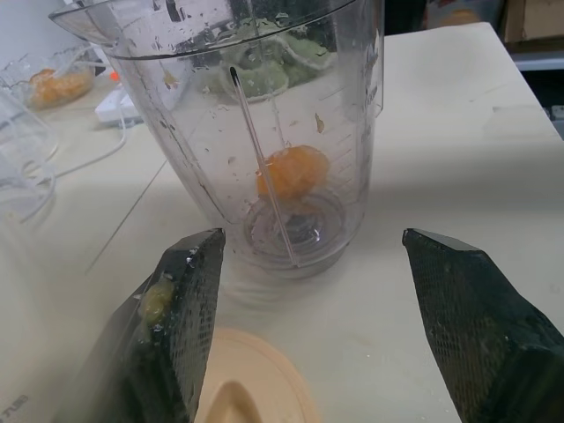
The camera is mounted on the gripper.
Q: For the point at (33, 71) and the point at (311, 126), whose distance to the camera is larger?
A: point at (33, 71)
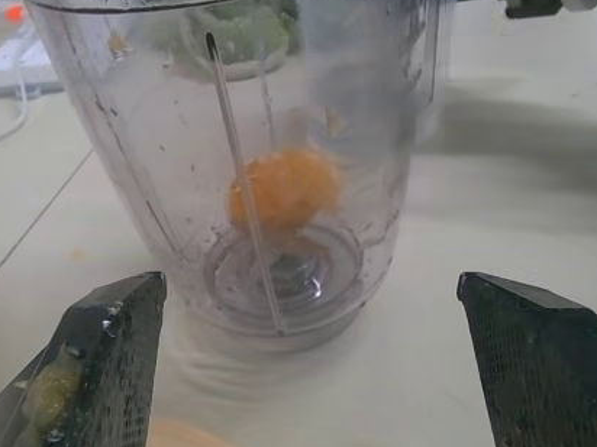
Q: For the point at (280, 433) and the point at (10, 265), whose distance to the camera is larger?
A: point at (10, 265)
